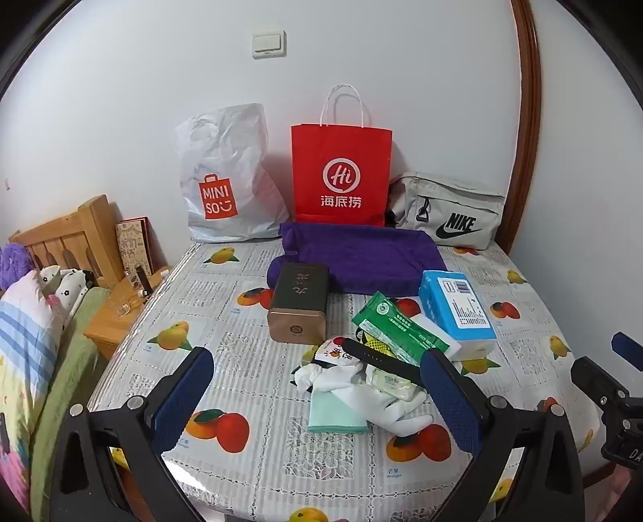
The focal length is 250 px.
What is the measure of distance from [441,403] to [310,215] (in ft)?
1.857

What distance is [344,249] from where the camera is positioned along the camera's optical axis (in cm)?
56.1

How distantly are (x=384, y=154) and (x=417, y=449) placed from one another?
1.820ft

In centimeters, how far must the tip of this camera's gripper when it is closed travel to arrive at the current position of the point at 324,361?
20.2

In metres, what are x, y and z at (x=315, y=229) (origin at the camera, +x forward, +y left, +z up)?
(0.587, 0.005, 0.121)

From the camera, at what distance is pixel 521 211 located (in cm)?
60.5

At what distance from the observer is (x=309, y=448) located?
23.4cm

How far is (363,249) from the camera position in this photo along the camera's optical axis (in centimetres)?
56.3

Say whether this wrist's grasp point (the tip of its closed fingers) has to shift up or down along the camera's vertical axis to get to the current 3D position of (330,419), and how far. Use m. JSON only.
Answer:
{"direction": "down", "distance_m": 0.128}

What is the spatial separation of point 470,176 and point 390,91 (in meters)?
0.360

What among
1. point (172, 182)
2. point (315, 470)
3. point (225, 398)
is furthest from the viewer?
point (172, 182)

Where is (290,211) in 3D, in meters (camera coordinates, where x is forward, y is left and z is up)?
(0.680, 0.078, 0.192)

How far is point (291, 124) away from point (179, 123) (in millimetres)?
342

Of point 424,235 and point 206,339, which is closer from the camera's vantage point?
point 206,339

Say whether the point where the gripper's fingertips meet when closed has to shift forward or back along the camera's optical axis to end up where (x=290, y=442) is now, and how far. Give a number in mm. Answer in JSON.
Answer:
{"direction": "forward", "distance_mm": 109}

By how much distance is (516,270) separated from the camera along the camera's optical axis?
20.98 inches

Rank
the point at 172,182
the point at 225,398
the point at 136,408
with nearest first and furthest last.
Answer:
the point at 136,408
the point at 225,398
the point at 172,182

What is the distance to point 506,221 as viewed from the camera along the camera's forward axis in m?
0.669

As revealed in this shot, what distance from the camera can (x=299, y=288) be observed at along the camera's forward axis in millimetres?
361

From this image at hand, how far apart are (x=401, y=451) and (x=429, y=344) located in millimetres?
135

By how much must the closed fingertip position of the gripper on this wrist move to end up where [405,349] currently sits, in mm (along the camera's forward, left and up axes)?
(147, -106, -50)

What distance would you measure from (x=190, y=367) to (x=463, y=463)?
0.314 metres

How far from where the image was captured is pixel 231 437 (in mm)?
236

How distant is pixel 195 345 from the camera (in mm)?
342

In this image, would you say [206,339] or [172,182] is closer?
[206,339]

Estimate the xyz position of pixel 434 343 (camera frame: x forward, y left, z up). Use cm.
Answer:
(26.7, -14.0, -7.7)

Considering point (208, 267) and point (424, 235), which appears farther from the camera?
point (424, 235)
